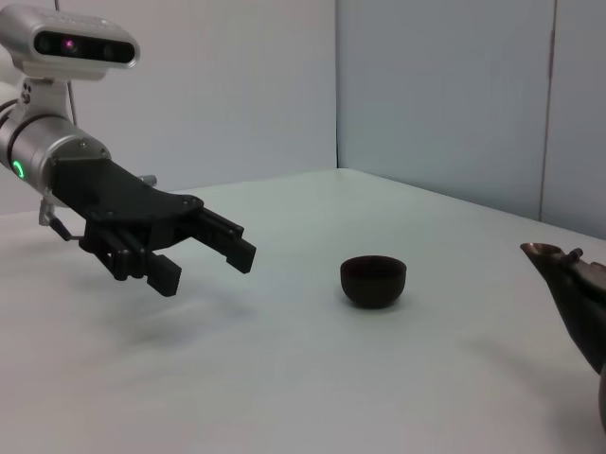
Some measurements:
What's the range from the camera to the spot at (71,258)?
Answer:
0.57 meters
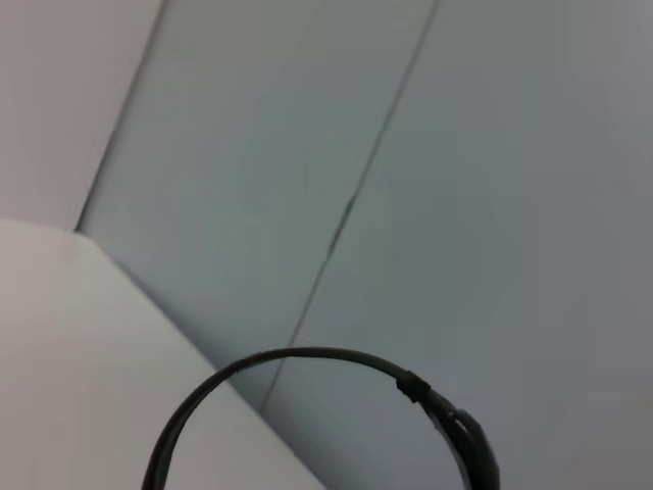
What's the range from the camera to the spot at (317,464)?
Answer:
0.49 meters
